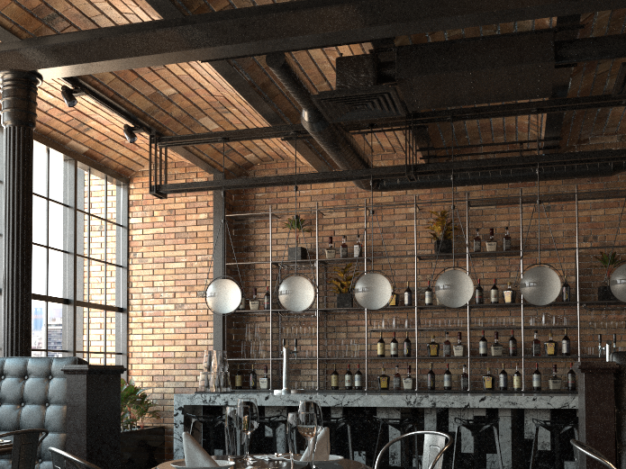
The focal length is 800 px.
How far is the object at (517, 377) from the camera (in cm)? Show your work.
Opposite edges: (516, 364), (516, 391)
Real size: about 29.8 cm
Size in the image = 391 - 364 = 27 px
Depth = focal length * real size / size in the image = 800 * 29.8 / 27 = 883.0 cm
